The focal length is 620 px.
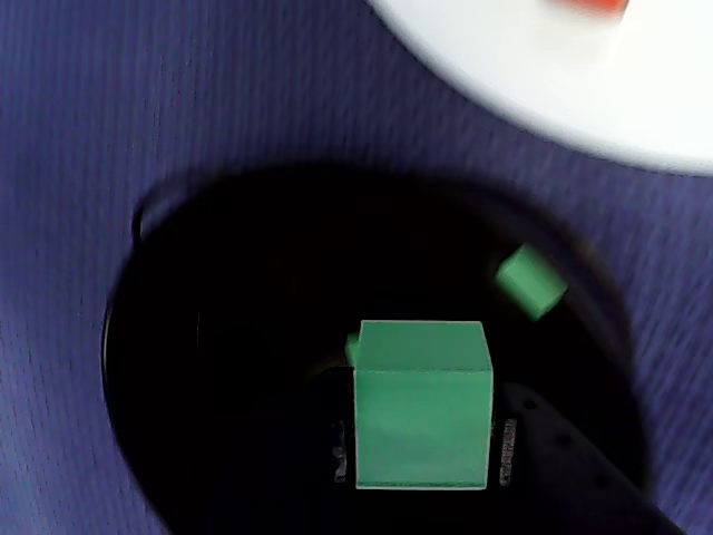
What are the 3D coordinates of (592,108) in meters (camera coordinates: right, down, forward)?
(0.068, -0.055, 0.202)

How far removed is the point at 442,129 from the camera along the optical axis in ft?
0.75

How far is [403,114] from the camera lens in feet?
0.76

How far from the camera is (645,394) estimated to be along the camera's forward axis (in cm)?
22.1

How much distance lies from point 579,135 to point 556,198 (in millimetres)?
26

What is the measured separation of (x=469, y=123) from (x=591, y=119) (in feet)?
0.15

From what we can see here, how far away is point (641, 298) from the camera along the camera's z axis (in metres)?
0.21

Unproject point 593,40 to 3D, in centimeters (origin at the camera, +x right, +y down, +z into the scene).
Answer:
(6.9, -8.0, 19.7)

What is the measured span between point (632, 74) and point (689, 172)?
0.04m

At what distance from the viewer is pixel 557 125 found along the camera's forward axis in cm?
20.8

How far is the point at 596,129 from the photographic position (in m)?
0.20

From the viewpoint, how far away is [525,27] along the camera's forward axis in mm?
204

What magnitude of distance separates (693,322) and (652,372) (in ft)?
0.09

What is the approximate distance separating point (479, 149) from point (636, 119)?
61 millimetres

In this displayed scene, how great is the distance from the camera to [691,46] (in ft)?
0.61

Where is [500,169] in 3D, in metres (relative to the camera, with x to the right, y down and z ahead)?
(0.037, -0.035, 0.224)

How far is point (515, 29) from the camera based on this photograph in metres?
0.20
